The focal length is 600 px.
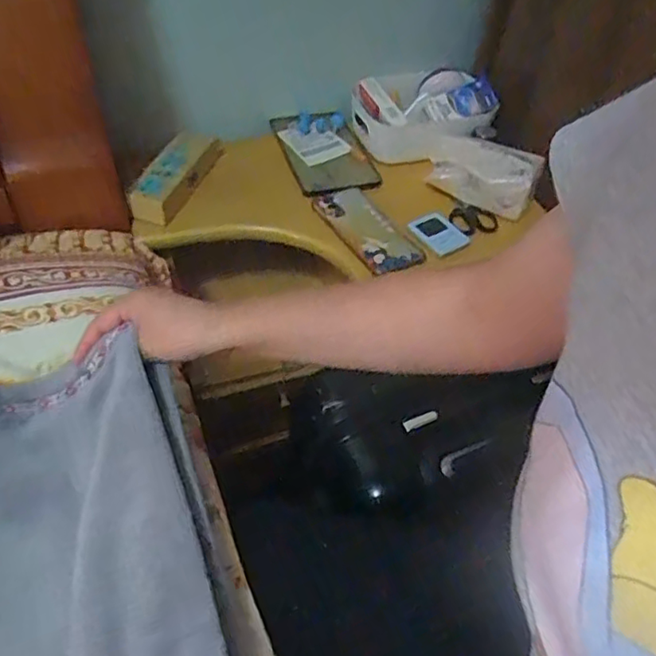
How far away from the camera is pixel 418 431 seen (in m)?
0.68

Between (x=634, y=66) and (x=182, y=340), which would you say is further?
(x=634, y=66)

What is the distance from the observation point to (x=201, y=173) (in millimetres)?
844

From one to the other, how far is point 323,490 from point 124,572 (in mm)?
310

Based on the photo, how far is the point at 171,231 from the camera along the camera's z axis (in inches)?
30.39

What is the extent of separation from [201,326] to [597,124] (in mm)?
312

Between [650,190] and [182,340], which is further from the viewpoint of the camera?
[182,340]

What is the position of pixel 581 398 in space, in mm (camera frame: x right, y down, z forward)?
(118, 33, 278)

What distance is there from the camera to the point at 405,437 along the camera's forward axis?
67.7 centimetres

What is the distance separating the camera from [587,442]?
0.27 meters

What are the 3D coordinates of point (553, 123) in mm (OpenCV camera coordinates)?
(361, -327, 956)

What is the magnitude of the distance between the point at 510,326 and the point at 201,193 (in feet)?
1.73

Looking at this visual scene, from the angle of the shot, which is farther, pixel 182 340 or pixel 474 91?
pixel 474 91

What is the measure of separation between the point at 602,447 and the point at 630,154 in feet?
0.46

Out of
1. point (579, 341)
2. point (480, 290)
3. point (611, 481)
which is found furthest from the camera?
point (480, 290)

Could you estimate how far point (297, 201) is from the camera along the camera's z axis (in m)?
0.84

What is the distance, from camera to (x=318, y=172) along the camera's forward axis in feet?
2.90

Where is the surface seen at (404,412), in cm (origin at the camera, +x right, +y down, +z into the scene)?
(8.8, 9.7, 68.4)

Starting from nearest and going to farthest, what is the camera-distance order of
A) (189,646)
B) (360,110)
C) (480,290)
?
(189,646) → (480,290) → (360,110)

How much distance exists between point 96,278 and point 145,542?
33.8 cm

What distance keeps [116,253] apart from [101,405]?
301 mm

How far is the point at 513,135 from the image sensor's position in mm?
938

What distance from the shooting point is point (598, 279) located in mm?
286
